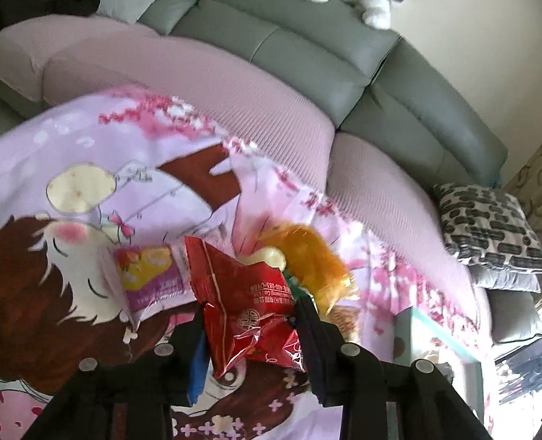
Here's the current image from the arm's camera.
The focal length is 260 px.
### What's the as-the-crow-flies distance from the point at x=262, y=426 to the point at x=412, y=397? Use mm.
about 147 millimeters

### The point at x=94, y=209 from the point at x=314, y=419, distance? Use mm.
about 257 millimeters

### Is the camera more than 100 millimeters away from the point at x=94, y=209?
yes

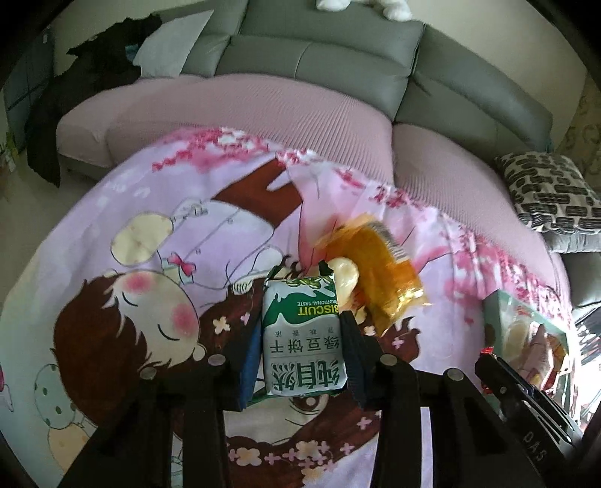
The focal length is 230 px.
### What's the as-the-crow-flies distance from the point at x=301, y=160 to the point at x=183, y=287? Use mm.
about 233 millimeters

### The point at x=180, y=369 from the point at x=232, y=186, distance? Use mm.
about 191 millimeters

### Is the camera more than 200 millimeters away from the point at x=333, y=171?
yes

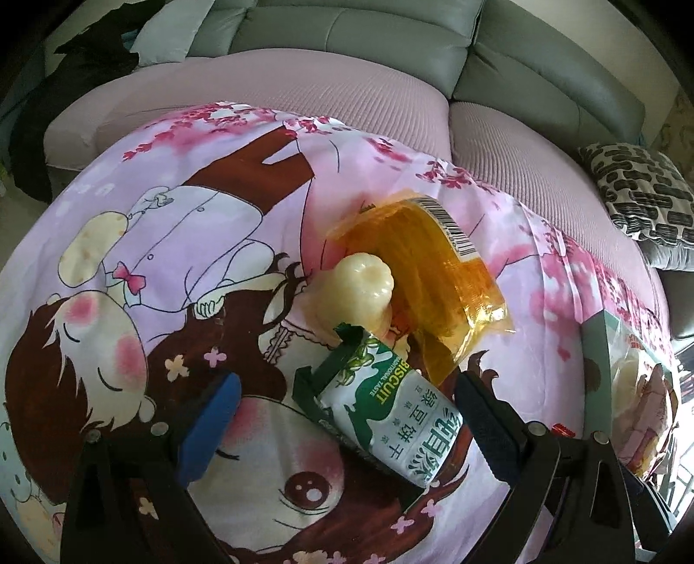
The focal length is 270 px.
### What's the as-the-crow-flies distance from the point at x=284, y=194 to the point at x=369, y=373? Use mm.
about 125 millimeters

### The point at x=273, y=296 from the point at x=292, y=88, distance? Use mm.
about 373 millimeters

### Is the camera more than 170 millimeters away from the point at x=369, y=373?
no

